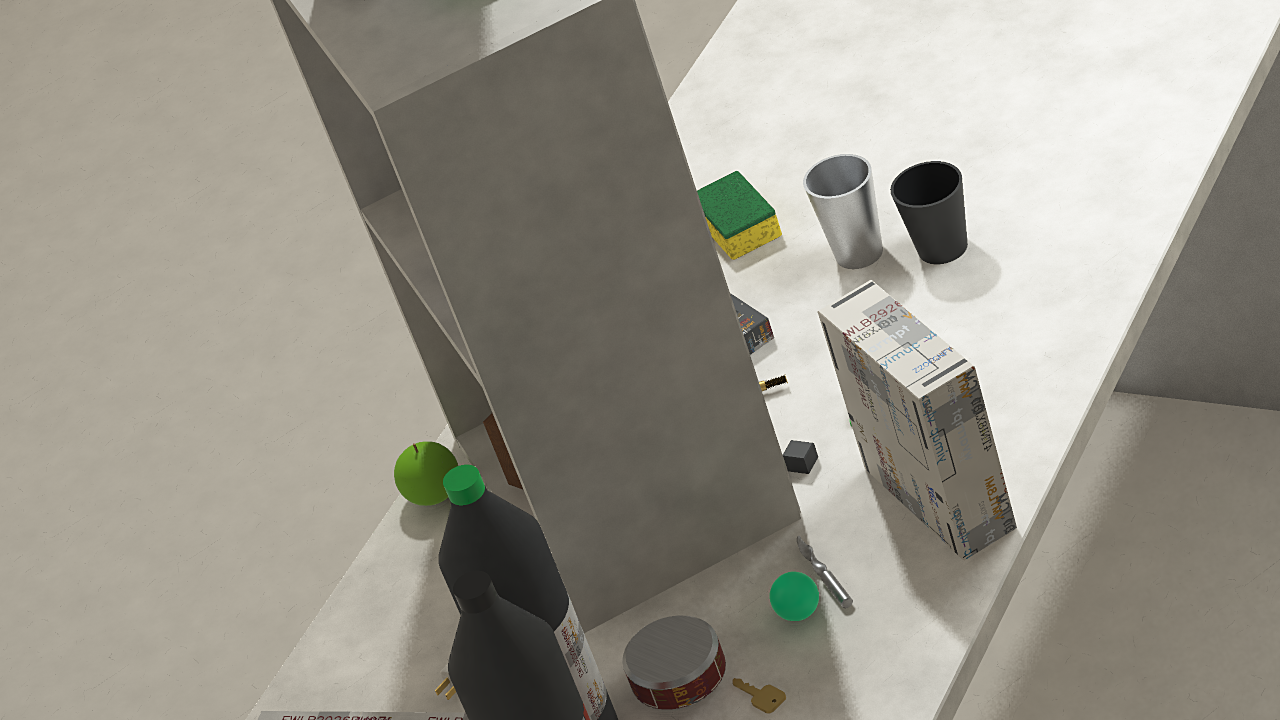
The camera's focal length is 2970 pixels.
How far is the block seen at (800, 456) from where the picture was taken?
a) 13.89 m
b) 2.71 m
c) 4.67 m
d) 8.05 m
b

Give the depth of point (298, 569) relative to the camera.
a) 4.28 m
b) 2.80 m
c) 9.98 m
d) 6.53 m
a

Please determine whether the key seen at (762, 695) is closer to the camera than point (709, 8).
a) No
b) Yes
b

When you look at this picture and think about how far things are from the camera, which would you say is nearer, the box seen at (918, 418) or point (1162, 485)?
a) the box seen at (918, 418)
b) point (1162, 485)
a

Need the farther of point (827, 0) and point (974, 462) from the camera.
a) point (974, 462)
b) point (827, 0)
b

